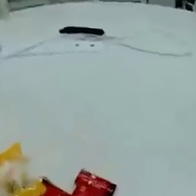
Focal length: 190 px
How far back from the lens is the yellow packet located at (8, 164), in cm?
15.8 cm
please estimate depth for the point at (107, 101)
Give it in cm.
25.6 cm
Need depth of the point at (141, 109) from the camera. Give it in cm.
24.2 cm
From where this photo was taken, how far away is the point at (36, 114), in cm?
23.8 cm
Compute the depth of the point at (107, 158) in camera coordinates. Give it in cm.
18.5 cm
Given 50 cm, is the point at (36, 122) nearer the camera than that?
yes
camera to the point at (105, 174) distance pls
Give it in cm.
17.1 cm
